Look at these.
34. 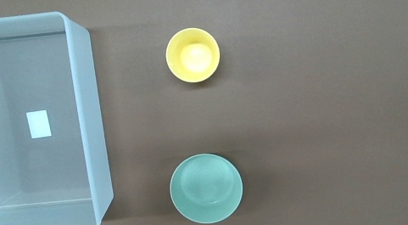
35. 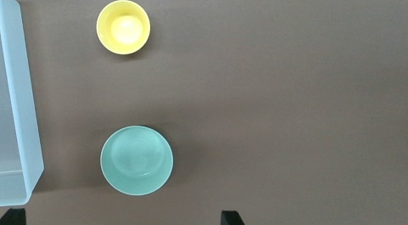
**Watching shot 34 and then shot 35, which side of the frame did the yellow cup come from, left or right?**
right

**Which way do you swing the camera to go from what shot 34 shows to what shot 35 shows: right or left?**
right

